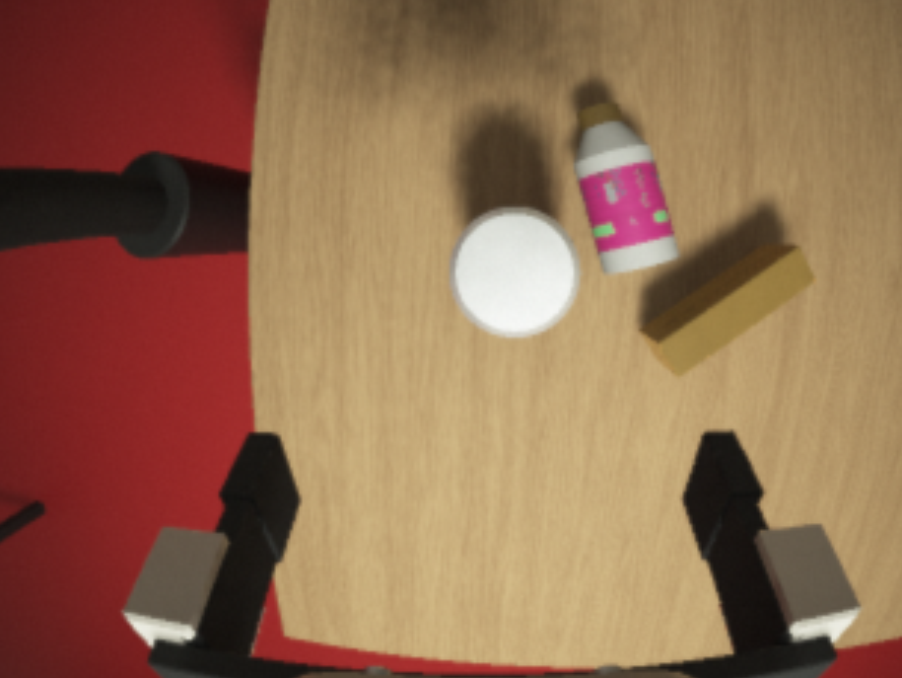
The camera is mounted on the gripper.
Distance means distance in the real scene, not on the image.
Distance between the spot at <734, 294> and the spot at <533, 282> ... 0.146 m
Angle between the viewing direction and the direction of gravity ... 12°
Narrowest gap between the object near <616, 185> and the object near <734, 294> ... 0.034 m
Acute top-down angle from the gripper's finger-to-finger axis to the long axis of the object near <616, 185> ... 74°
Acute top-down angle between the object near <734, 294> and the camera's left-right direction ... 36°
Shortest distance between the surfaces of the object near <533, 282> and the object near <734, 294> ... 0.068 m
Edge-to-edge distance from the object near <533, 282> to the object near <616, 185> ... 0.023 m
